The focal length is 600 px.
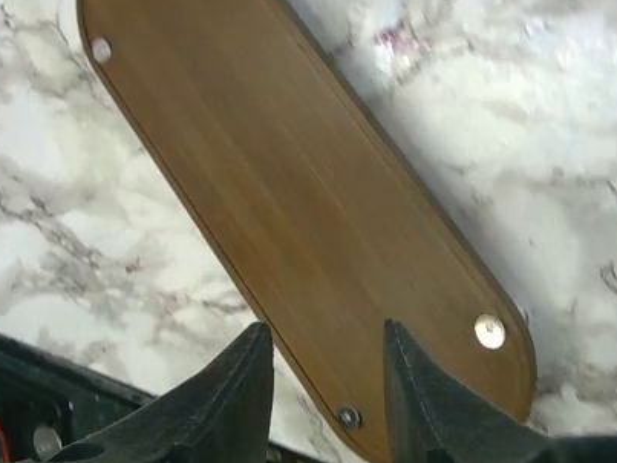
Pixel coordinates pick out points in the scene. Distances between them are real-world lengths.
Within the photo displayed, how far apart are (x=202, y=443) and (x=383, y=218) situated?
17.1cm

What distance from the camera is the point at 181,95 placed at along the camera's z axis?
29.2cm

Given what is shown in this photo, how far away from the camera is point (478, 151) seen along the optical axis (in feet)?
0.809

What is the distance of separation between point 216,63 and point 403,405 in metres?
0.221

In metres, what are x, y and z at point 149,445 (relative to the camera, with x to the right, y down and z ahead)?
(-0.021, 0.028, 0.078)

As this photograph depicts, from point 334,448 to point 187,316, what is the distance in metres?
0.111

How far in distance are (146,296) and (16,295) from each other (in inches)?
4.95

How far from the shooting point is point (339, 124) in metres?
0.249

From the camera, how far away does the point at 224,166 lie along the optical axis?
28.3 cm

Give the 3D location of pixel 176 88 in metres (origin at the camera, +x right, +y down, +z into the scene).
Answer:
(-0.062, -0.068, 0.293)

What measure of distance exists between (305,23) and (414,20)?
5.4 centimetres

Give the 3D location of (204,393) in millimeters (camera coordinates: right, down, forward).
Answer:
(-17, 27, 99)

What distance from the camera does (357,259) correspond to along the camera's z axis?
0.252 meters

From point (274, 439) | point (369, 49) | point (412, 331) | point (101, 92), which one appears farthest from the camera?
point (101, 92)

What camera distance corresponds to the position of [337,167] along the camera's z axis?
0.252m

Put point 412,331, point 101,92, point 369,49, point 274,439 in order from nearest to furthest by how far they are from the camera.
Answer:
point 412,331, point 369,49, point 274,439, point 101,92

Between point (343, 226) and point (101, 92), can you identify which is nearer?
point (343, 226)

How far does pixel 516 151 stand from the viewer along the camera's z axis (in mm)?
239

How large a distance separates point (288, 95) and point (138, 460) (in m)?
0.208

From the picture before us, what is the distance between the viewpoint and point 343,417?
10.40 inches

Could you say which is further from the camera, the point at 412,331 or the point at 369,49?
the point at 369,49

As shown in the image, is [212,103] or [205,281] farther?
[205,281]

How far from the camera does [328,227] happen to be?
0.844ft
